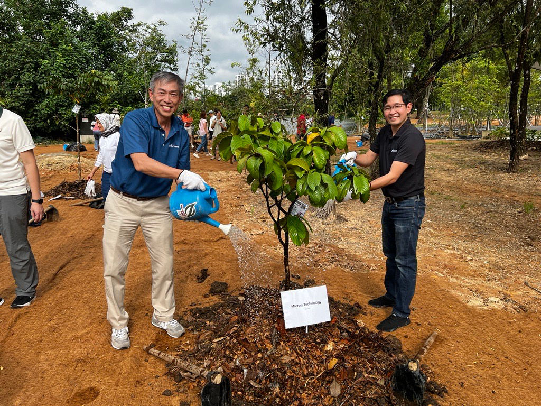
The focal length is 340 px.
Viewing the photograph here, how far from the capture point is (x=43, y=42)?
15445 mm

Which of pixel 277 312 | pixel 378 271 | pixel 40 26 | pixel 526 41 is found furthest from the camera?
pixel 40 26

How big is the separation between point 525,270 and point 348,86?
9.87 ft

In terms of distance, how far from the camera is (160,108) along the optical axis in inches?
88.8

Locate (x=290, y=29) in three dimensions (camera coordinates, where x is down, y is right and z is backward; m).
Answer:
(-2.54, 0.29, -5.01)

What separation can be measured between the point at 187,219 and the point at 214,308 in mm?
1071

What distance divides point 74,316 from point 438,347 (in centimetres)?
295

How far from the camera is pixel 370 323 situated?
2811 mm

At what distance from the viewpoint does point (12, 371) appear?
2.28 m

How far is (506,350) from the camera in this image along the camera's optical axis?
2.56 metres

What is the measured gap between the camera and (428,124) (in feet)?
98.5

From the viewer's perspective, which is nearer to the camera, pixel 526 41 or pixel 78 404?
pixel 78 404

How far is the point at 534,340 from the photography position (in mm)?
2686

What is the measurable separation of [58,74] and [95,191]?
1048 centimetres

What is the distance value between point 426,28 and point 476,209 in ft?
11.6

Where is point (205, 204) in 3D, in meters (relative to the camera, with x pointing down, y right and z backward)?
(0.01, -0.41, -2.17)

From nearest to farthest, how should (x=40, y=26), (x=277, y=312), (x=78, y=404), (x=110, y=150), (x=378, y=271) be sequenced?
1. (x=78, y=404)
2. (x=277, y=312)
3. (x=378, y=271)
4. (x=110, y=150)
5. (x=40, y=26)

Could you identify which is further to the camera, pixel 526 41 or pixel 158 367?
pixel 526 41

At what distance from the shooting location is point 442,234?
492 centimetres

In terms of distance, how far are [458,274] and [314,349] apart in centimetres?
234

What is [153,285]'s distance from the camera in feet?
8.48

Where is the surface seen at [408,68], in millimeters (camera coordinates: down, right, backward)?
(-2738, 2825, -6977)

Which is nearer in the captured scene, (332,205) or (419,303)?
(419,303)
